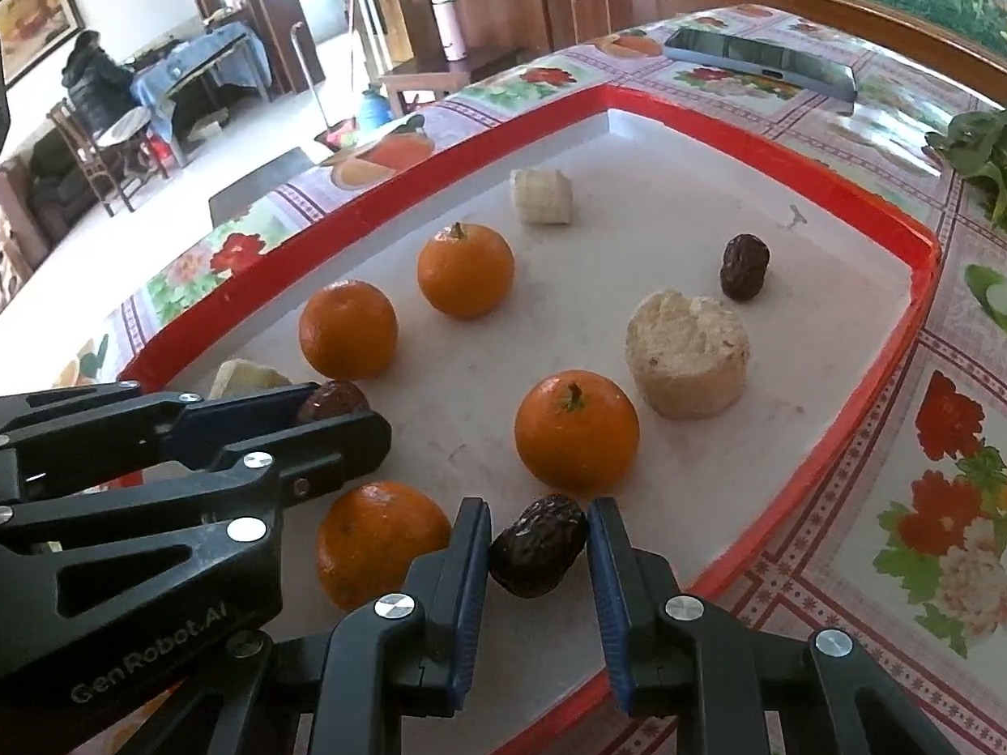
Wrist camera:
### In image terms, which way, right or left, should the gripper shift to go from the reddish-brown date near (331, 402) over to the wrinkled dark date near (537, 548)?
right

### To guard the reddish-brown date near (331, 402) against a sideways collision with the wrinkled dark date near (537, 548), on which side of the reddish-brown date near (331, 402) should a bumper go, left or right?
right

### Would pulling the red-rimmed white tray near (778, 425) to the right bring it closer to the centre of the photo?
no

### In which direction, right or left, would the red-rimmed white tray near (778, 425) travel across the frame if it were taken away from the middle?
right

